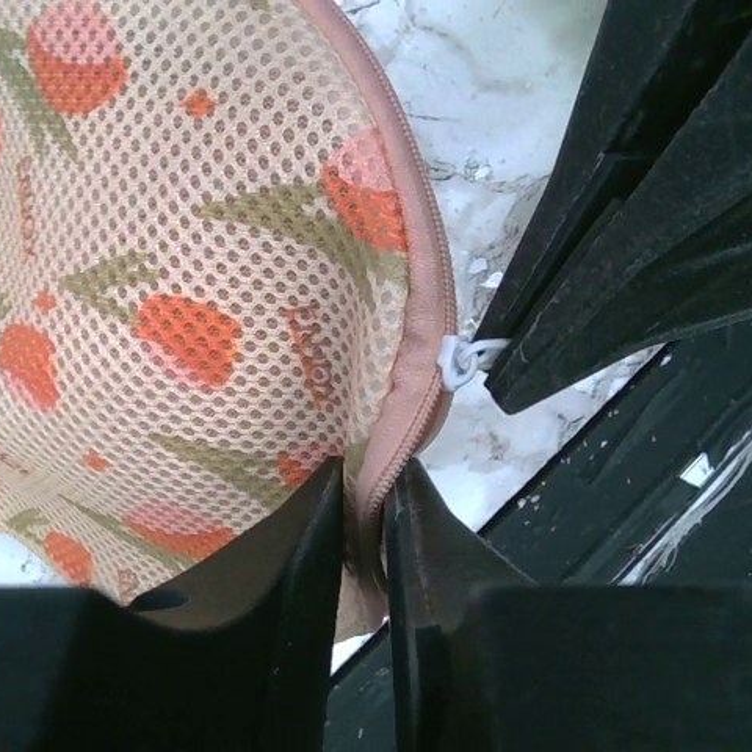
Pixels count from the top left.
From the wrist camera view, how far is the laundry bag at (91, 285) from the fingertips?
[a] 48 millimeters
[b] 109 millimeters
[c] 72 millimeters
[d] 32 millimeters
c
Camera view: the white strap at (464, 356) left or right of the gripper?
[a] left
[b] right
b
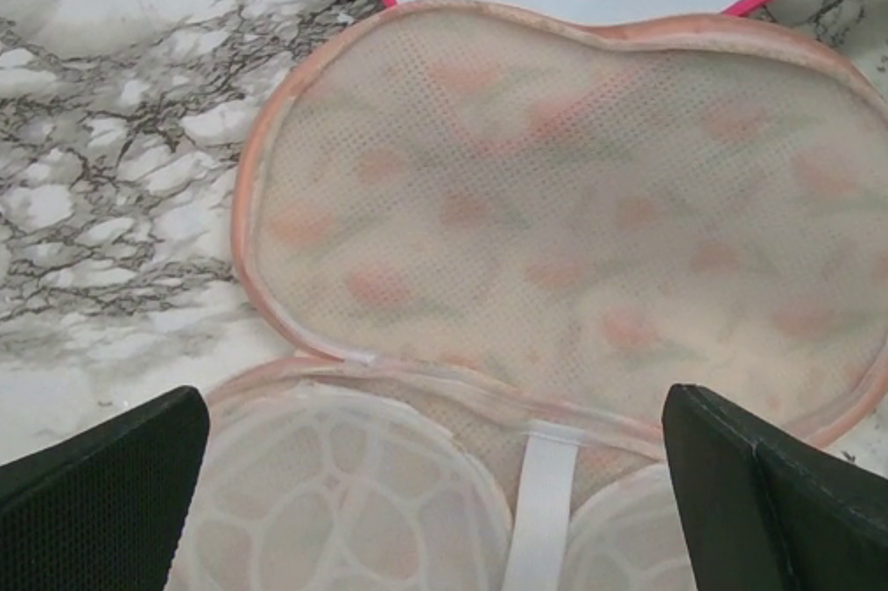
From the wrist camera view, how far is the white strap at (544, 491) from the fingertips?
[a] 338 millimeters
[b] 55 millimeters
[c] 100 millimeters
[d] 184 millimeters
d
